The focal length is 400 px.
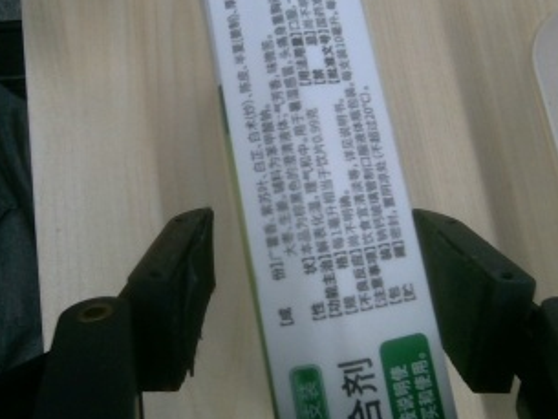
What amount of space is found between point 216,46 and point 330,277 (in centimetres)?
4.3

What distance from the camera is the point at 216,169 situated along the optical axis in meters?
0.160

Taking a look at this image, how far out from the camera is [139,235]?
15.4 centimetres

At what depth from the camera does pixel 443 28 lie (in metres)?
0.175

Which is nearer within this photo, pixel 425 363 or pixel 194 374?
pixel 425 363

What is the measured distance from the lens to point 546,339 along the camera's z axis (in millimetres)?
61

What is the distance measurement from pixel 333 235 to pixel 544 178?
0.148m

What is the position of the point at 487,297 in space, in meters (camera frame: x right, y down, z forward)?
(0.036, 0.015, 0.068)

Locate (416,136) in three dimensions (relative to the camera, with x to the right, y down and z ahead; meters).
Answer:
(0.057, -0.031, 0.167)

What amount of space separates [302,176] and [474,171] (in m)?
0.129

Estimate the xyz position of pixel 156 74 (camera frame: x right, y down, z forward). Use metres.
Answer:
(-0.051, -0.056, 0.164)

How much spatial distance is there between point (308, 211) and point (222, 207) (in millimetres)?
99

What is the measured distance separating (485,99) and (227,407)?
163 mm

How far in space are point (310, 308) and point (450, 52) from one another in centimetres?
15.7

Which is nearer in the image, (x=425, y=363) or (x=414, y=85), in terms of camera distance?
(x=425, y=363)

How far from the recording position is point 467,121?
0.169 meters

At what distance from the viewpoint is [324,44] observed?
0.067 metres

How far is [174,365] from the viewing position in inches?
2.76

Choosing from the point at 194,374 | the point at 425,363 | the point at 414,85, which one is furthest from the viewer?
the point at 414,85

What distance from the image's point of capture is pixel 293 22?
68mm

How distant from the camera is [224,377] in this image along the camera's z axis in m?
0.148

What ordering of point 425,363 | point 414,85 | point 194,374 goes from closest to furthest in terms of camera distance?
1. point 425,363
2. point 194,374
3. point 414,85
